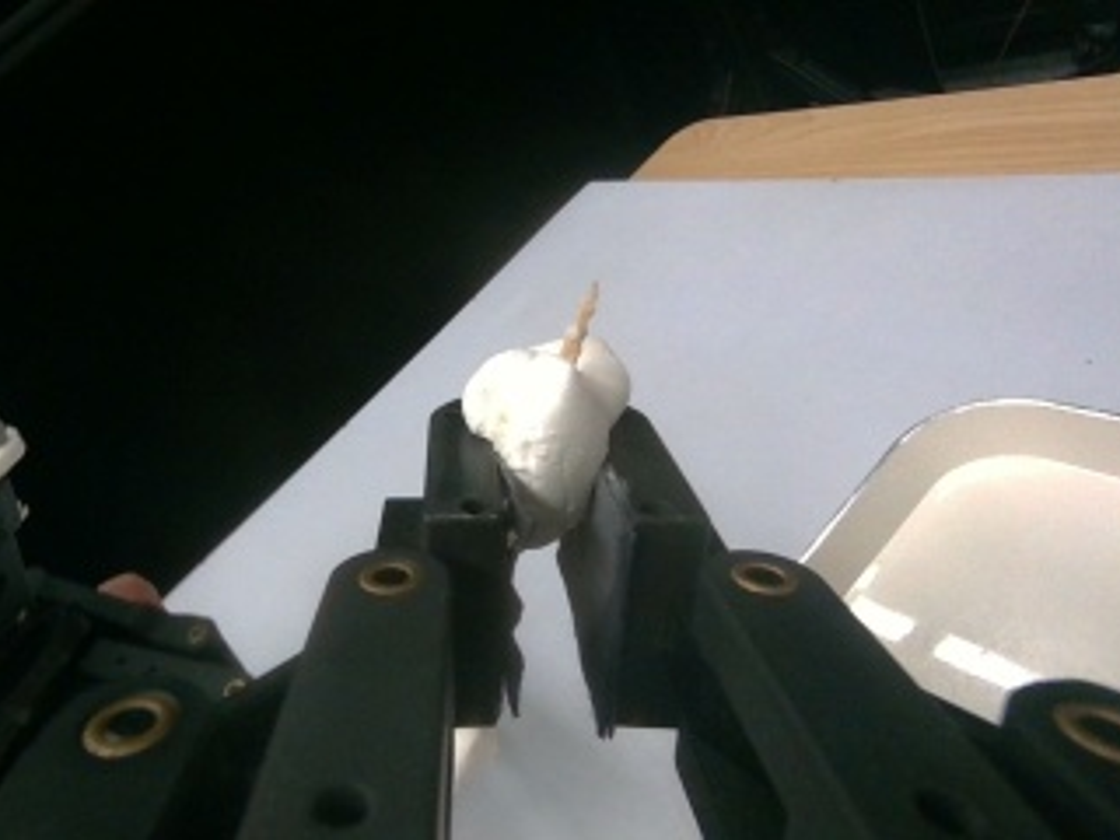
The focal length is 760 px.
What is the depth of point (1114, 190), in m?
0.277
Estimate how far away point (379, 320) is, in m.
1.098
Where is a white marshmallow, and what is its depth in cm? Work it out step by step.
Position in the image: (544, 407)
Edges: (526, 350), (591, 497)
Size in pixels = √((591 - 526)² + (497 - 350)²) = 161 px
Physical size ≈ 2.0 cm
Distance from the camera = focal length × physical size / size in pixels = 760 × 2.0 / 161 = 9.4 cm
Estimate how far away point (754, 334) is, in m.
0.337
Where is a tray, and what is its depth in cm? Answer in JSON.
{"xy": [1006, 551], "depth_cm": 21.1}
